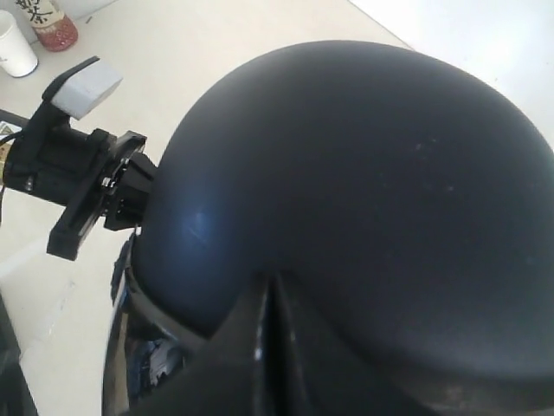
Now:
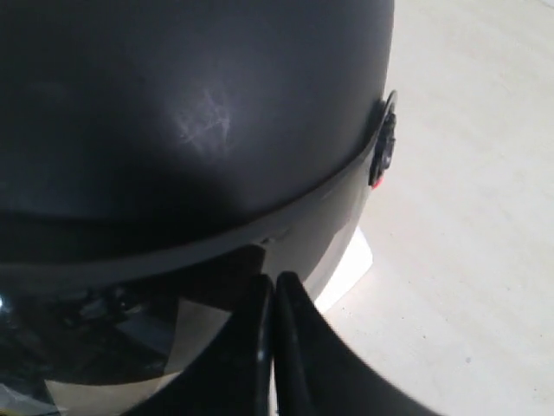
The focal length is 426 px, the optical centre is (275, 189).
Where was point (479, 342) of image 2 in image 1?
out of view
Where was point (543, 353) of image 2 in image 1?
out of view
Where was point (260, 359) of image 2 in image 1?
on the gripper
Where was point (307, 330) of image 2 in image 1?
on the gripper
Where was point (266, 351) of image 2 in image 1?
on the gripper
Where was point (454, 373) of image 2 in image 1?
out of view
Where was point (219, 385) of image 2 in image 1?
on the gripper
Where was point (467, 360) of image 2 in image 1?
out of view
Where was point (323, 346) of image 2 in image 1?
on the gripper
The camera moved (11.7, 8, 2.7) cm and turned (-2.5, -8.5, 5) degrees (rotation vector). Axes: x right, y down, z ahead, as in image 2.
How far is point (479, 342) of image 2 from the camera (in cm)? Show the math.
In image 1: out of view, so can't triangulate
Estimated depth: about 37.7 cm
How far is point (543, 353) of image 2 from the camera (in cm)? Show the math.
In image 1: out of view, so can't triangulate
Estimated depth: about 36.2 cm
